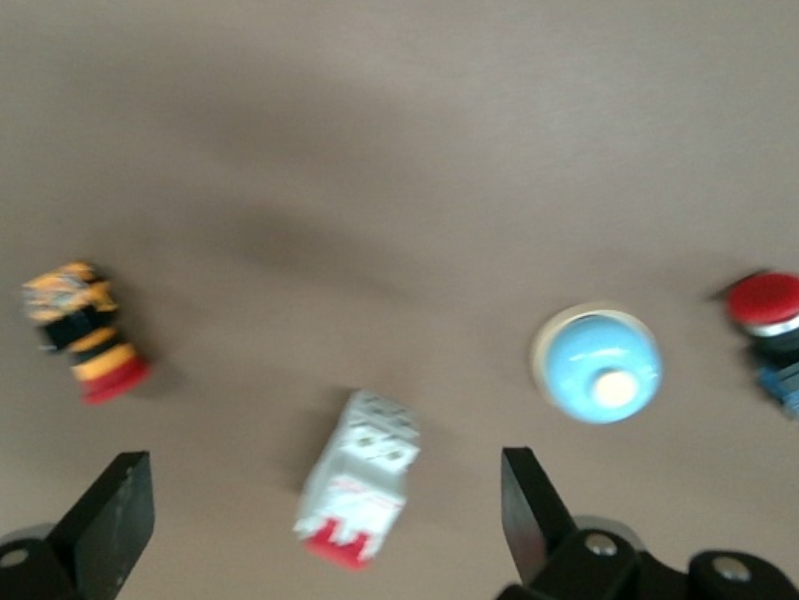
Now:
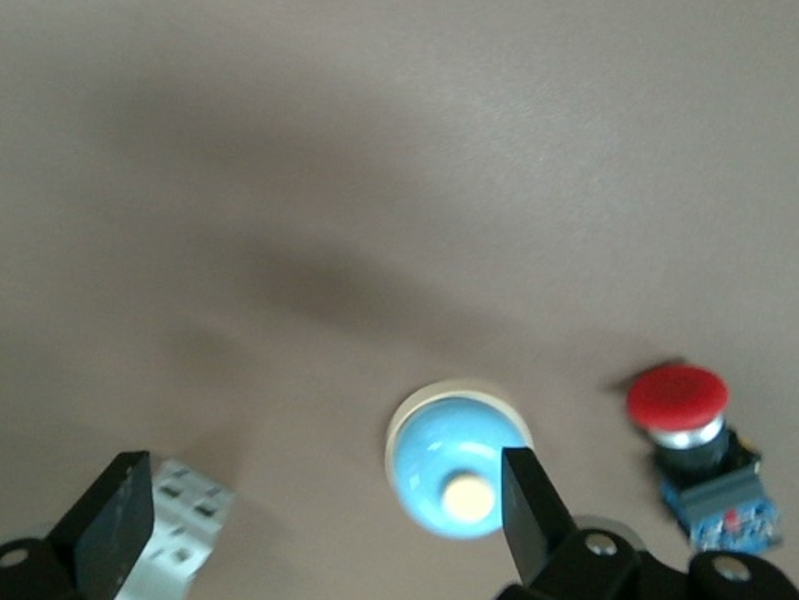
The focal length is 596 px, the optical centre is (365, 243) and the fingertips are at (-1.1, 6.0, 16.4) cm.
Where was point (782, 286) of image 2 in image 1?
out of view
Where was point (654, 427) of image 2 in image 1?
[750, 324]
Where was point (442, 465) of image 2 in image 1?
[587, 368]
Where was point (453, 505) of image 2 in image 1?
[603, 396]
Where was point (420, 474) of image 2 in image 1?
[570, 378]
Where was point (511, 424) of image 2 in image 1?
[636, 333]
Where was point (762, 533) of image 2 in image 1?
out of view
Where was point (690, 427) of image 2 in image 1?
[781, 320]
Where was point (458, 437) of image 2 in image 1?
[596, 346]
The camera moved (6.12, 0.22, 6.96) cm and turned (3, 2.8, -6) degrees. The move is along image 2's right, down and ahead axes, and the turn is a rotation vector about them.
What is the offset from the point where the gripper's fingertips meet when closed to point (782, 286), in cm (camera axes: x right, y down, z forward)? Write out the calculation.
In image 1: out of view, so can't triangulate
Depth ≈ 24.6 cm
Right of the camera ≈ 17.5 cm
Down from the camera ≈ 1.8 cm
Offset = (right, down, depth) - fingertips = (17.5, 1.8, 24.6) - (-1.1, 6.0, 16.4) = (18.6, -4.2, 8.2) cm
Is that point where the fingertips would close? no
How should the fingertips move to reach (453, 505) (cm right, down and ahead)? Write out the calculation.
In image 1: (603, 396)
Lens distortion: small
Corrected for the turn = (603, 396) rotated by (-3, -2.8, 6) degrees = (555, 449)
Disparity in x = 555 - 453 = 102 px
Pixels from centre = 555 - 365 = 190 px
Depth = (focal length · move right - pixels from centre · move ahead) / disparity = (596 · 6.12 - 190 · 6.96) / 102 = (3647.52 - 1322.4) / 102 = 2325.12 / 102 = 22.8 cm
Right of the camera = (x - centre x) · depth / focal length = (453 - 365) · 22.8 / 596 = 3.4 cm
Down from the camera = (y - centre y) · depth / focal length = (505 - 243) · 22.8 / 596 = 10.0 cm
Offset = (right, down, depth) - fingertips = (3.4, 10.0, 22.8) - (-1.1, 6.0, 16.4) = (4.5, 4.0, 6.4) cm
Is that point where the fingertips would close? no
